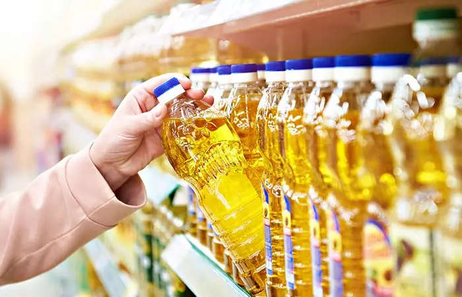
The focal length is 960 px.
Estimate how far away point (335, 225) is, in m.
0.89
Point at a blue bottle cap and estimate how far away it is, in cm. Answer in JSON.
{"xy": [391, 59], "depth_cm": 83.8}
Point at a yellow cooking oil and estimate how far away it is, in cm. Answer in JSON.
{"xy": [246, 111], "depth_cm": 121.1}
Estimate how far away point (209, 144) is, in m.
1.22
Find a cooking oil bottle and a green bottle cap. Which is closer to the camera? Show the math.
Cooking oil bottle: pixel (296, 177), depth ≈ 101.5 cm
Green bottle cap: pixel (436, 14), depth ≈ 79.1 cm
Depths: 79.1 < 101.5
Answer: green bottle cap
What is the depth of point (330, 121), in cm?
89.6
